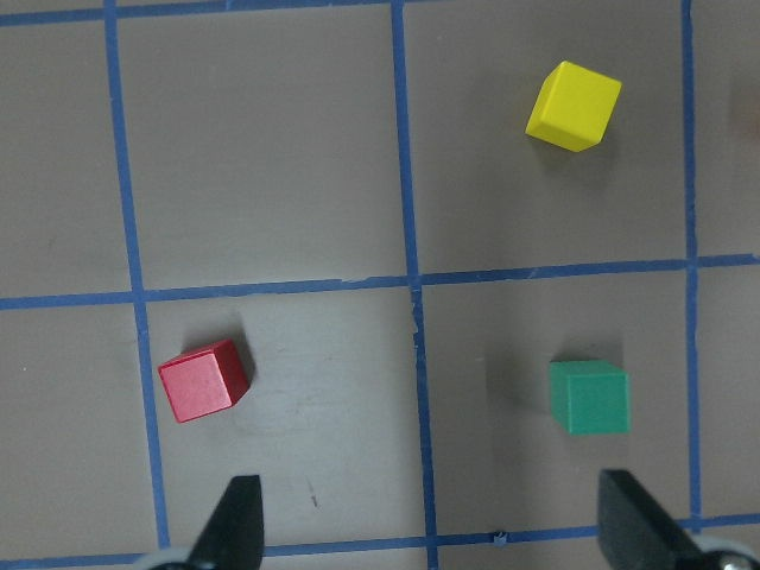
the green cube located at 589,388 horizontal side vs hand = right
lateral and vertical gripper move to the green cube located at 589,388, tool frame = right by 15 cm and down by 5 cm
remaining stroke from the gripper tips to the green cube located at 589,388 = 27 cm
